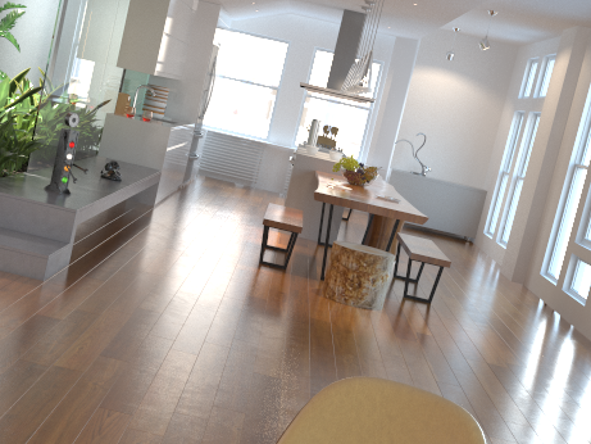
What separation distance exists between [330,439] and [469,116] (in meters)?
13.5

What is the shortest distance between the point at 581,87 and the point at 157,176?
4.33 meters

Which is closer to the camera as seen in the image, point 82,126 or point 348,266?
point 348,266

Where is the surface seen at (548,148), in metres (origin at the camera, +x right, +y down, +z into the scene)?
(2.59, -0.76, 12.01)

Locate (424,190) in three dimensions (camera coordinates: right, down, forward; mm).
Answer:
(1736, -422, 15562)

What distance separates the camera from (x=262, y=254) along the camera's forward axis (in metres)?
9.24

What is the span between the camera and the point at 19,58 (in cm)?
1197

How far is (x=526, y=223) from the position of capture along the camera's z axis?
1209 cm

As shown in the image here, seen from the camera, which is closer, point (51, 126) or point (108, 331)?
point (108, 331)

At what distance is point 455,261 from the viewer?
12.9 m

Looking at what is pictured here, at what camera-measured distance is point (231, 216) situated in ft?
39.9

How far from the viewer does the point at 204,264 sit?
8.52 m

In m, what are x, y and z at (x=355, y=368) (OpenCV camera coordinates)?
(0.32, 0.80, 6.23)

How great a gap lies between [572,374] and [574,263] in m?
3.04

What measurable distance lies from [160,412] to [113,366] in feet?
1.96

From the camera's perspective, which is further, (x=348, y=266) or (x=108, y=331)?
(x=348, y=266)

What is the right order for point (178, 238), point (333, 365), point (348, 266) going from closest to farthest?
point (333, 365)
point (348, 266)
point (178, 238)

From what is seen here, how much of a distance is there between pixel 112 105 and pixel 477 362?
575cm

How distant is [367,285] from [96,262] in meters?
1.97

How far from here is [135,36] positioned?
11.3 m

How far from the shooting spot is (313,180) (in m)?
11.6

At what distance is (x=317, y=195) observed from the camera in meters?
8.72

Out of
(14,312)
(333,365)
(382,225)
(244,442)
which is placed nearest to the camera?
(244,442)
